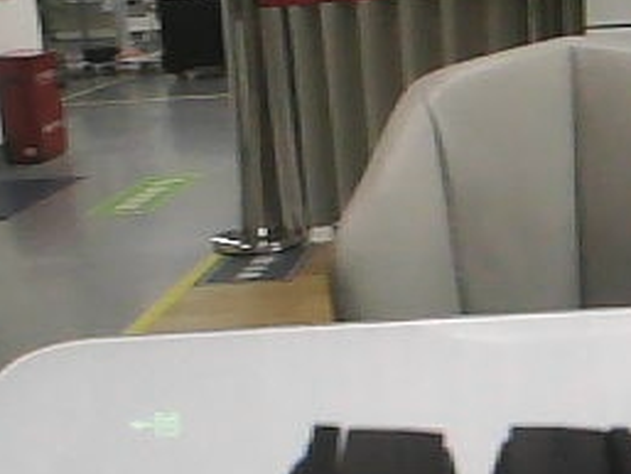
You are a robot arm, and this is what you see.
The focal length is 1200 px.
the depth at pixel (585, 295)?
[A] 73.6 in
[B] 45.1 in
B
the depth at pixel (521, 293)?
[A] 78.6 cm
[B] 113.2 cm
B
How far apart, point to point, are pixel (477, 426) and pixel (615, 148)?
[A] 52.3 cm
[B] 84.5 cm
A
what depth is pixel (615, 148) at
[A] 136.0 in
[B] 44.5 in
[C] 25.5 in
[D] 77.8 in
B
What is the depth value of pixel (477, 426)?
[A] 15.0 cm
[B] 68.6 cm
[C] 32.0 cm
B
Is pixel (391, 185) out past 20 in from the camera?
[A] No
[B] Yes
B
